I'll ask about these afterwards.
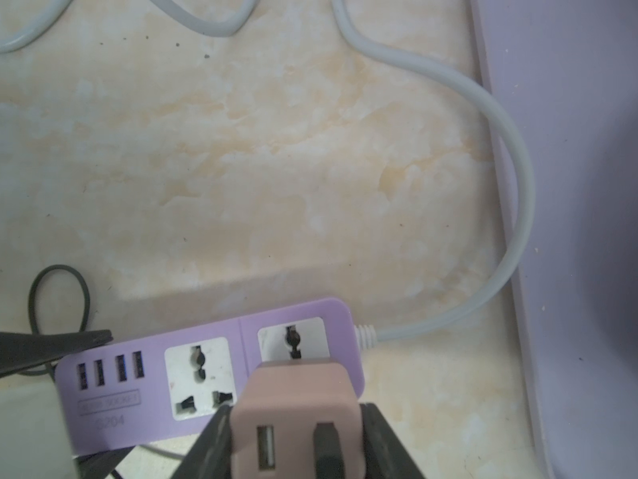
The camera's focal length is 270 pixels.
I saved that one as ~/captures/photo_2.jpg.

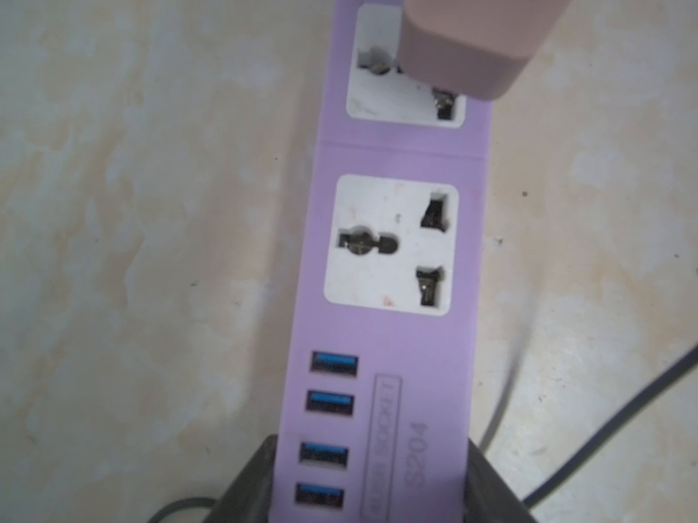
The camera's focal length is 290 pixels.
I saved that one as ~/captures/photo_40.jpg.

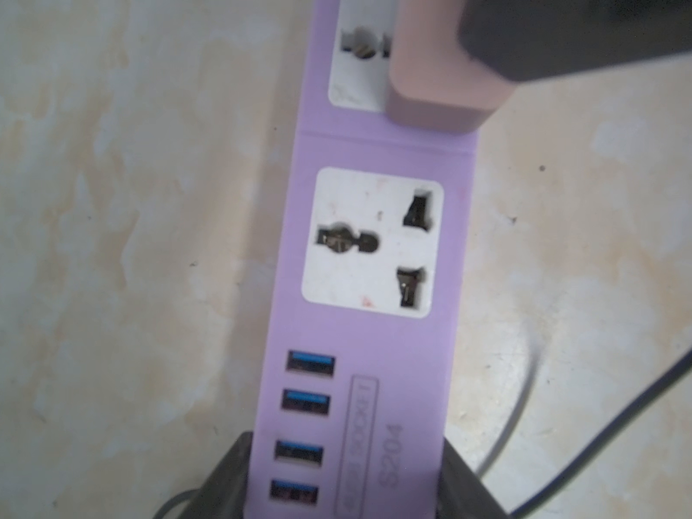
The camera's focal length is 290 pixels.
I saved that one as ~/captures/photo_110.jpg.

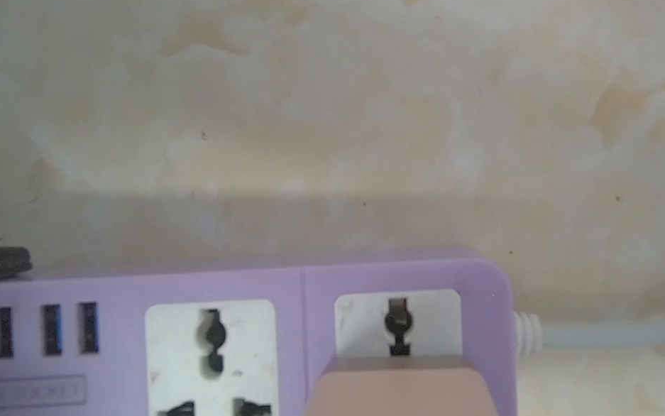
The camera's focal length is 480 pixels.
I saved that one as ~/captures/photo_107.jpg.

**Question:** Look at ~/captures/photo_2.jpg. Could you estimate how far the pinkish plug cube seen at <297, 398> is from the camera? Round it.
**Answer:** Roughly 8 cm

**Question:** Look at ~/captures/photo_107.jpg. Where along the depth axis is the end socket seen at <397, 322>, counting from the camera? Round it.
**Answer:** Roughly 12 cm

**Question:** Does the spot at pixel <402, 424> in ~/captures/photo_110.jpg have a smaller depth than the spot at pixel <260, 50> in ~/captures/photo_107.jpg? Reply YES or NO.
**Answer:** YES

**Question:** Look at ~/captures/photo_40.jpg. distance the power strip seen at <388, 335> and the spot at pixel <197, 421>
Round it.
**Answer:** Roughly 7 cm

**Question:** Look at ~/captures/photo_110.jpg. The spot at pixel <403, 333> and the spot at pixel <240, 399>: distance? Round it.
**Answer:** Roughly 6 cm

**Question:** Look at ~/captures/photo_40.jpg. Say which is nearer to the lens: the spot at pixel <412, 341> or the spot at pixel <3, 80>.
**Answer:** The spot at pixel <412, 341>

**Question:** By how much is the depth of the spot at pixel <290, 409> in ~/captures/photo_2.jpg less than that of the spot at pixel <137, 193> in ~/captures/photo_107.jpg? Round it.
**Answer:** 9 cm

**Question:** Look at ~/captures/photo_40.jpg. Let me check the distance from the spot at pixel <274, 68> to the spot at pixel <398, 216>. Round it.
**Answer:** Roughly 8 cm

